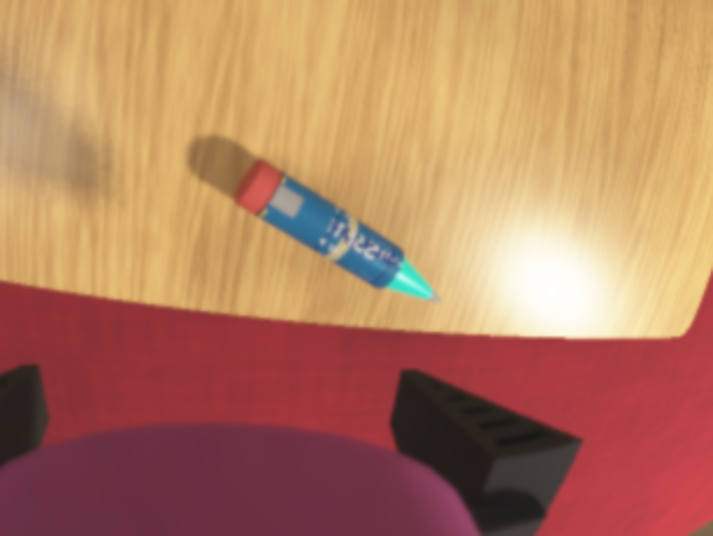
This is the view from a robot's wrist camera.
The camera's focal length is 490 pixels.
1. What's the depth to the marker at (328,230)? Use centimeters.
15.4 centimeters from the camera.
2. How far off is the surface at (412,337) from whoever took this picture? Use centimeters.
Looks like 20.2 centimeters.
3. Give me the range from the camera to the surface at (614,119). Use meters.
Looks like 0.190 meters.
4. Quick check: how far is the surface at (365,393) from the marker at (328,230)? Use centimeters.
The distance is about 8.5 centimeters.
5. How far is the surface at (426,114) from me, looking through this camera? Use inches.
Roughly 6.5 inches from the viewpoint.
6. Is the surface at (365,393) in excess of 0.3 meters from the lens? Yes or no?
no
